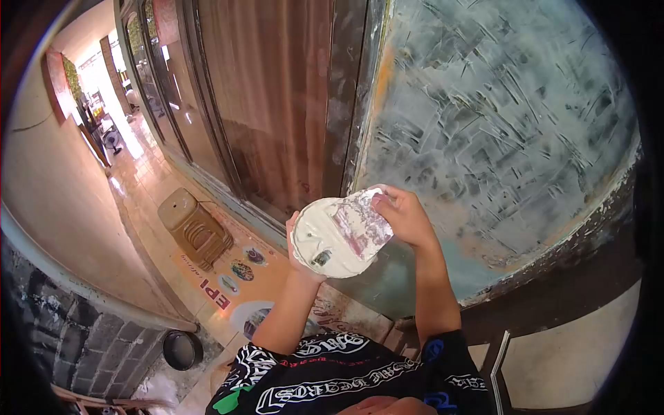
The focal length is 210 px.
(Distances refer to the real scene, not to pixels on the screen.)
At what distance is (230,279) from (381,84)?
1619mm

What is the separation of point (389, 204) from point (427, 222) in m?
0.075

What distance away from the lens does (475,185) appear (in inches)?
14.65

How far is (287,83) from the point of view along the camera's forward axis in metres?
0.720

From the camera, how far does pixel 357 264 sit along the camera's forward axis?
0.347 meters

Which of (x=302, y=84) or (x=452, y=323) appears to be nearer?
(x=452, y=323)

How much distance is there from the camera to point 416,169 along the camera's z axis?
448mm

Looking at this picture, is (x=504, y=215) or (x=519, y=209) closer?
(x=519, y=209)

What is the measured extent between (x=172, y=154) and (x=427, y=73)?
2.366m

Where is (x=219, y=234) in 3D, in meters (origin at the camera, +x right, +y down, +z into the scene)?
(-0.795, 0.180, 1.481)

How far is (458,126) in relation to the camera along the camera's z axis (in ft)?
1.039

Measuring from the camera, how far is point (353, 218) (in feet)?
1.263

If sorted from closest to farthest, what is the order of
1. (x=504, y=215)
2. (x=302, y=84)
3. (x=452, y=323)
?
(x=452, y=323)
(x=504, y=215)
(x=302, y=84)

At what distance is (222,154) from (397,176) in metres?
0.916

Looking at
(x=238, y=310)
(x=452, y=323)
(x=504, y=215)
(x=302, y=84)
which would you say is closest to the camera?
(x=452, y=323)

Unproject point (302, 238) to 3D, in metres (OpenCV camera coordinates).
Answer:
(-0.038, 0.049, 0.375)

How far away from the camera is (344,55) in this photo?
0.348 m

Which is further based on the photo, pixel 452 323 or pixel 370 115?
pixel 370 115

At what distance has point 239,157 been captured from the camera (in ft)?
4.119

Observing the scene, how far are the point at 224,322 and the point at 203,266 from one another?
0.467 m

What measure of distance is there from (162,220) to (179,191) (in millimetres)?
240

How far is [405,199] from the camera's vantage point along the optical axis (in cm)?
34.1

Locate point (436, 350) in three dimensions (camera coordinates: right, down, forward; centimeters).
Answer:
(20.8, 25.6, 28.9)
